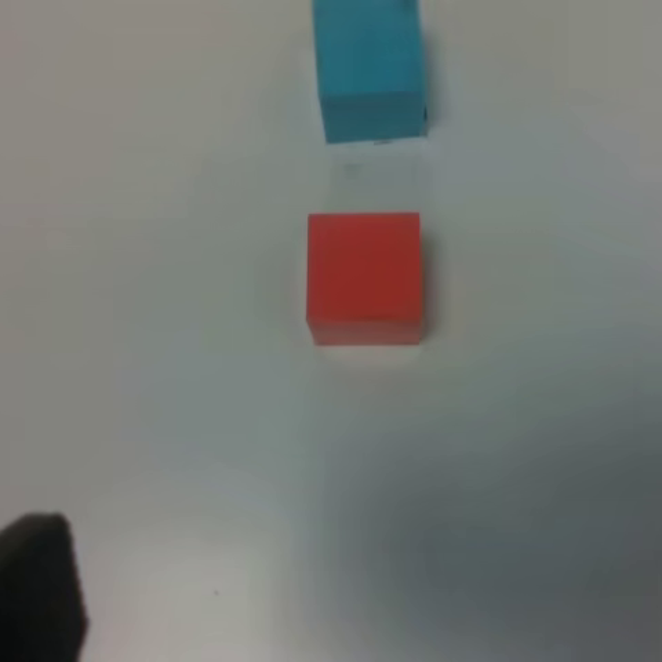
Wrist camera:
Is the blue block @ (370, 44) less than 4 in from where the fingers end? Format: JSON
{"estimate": false}

